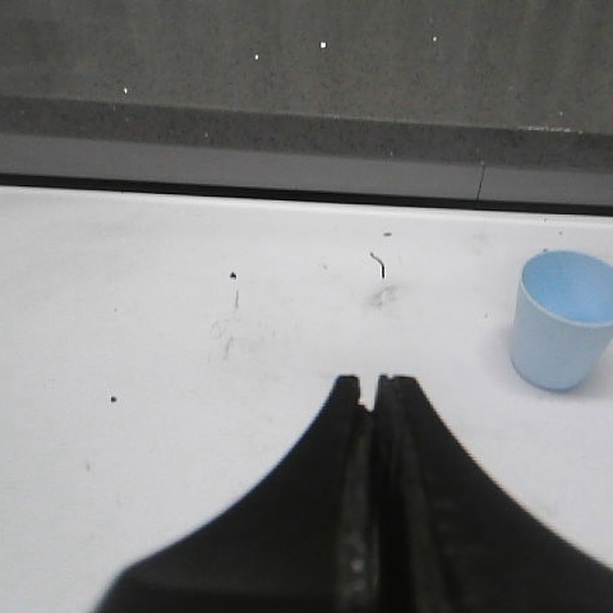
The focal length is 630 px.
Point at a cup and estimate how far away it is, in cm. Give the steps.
Pixel: (574, 303)
Endpoints: (520, 374), (597, 258)
Apparent size = sqrt((597 - 520)^2 + (374 - 258)^2) = 139 px
True size ≈ 10.0 cm
Distance from the camera = focal length * true size / apparent size = 630 * 10.0 / 139 = 45.3 cm
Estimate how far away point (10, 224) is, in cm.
56.0
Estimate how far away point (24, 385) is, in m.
0.436
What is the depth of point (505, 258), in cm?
56.6
